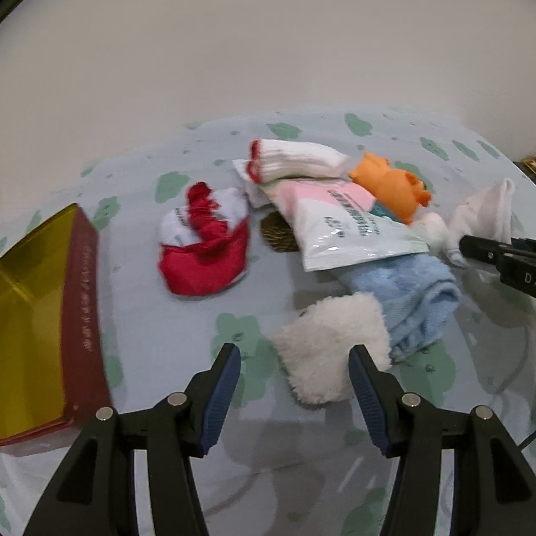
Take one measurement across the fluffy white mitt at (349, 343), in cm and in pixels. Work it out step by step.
Real size ≈ 6.1 cm
Edge pixels: (285, 370), (386, 328)
Size in pixels = √((386 - 285)² + (370 - 328)²) = 109 px
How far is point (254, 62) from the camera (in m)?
0.285
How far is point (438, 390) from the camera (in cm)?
14.6
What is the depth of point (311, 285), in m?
0.194
